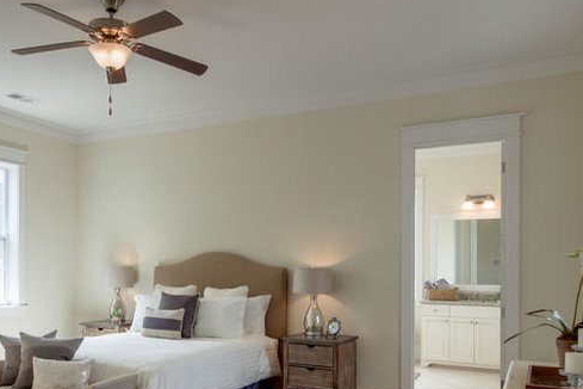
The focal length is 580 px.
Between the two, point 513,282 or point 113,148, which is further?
point 113,148

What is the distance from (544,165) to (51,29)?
3.79 meters

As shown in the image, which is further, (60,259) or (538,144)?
(60,259)

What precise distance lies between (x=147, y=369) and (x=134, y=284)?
109 inches

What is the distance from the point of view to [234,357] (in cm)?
456

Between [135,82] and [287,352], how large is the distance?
106 inches

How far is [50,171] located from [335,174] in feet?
10.8

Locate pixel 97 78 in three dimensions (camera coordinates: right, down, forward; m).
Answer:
(-1.66, -0.97, 4.92)

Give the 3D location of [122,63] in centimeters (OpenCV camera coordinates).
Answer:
(-100, -75, 342)

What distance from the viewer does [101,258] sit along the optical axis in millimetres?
6565

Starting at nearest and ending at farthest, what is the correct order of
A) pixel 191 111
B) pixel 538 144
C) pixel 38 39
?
1. pixel 38 39
2. pixel 538 144
3. pixel 191 111

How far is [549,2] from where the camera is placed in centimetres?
390

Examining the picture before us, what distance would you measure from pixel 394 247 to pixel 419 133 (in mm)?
1002

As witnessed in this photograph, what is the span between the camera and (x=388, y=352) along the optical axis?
5.10 meters

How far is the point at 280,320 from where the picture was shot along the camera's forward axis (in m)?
5.45

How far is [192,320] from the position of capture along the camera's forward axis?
16.7 feet

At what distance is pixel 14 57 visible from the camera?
4.40 metres

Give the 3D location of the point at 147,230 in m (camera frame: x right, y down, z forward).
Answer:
(-1.63, 0.41, 6.35)

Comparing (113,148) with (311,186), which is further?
(113,148)

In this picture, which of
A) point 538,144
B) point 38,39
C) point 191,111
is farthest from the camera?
point 191,111

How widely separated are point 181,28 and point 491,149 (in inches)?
189

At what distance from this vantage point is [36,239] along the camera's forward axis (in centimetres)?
616

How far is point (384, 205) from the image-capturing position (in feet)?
17.3
